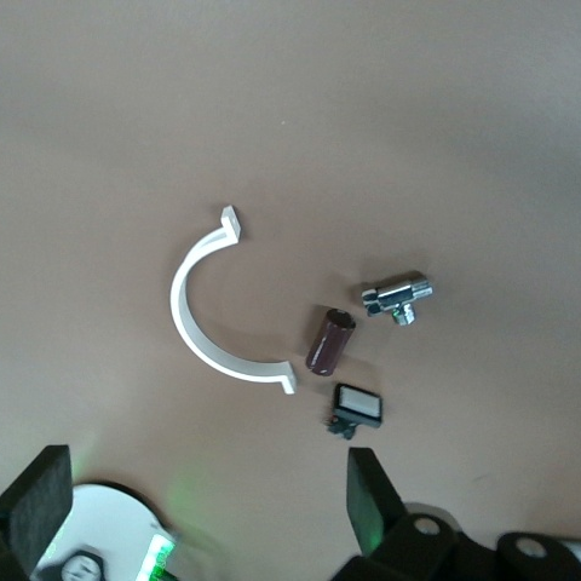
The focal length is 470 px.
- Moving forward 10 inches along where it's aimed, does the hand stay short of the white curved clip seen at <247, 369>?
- Yes.
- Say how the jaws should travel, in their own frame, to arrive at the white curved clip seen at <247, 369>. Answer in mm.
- You'd move 19 millimeters to the right, 42 millimeters down and 318 millimeters forward.
